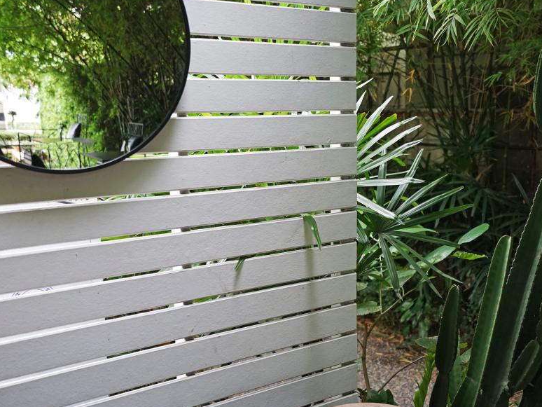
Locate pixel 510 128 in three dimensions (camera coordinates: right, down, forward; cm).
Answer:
(168, -52, 414)

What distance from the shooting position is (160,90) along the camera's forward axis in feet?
5.46

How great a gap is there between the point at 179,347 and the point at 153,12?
97 cm

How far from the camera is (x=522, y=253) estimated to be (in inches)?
76.2

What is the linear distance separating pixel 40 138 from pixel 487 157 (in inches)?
137

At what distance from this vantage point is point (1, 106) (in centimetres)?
143

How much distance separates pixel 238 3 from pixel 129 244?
0.80 metres

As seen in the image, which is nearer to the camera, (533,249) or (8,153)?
(8,153)

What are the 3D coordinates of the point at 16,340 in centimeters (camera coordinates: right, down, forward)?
(-66, 36, 156)

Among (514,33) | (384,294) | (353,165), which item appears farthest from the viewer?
(384,294)

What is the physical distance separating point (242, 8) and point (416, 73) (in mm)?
2963

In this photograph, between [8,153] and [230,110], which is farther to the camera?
[230,110]

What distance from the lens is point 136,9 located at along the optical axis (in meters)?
1.59

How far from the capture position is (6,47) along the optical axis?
1.41m

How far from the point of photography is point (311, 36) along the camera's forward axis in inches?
78.5

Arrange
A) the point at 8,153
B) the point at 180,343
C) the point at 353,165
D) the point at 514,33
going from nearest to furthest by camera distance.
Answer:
the point at 8,153 < the point at 180,343 < the point at 353,165 < the point at 514,33

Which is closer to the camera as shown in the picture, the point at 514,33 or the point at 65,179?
the point at 65,179

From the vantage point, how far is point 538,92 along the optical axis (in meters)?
1.83

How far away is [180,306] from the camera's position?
71.5 inches

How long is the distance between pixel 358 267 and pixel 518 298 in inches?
26.9

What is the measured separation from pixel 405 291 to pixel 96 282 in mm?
3156

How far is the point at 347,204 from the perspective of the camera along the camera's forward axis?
7.04 feet

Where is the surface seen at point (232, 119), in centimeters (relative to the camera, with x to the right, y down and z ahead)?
(-12, -26, 185)
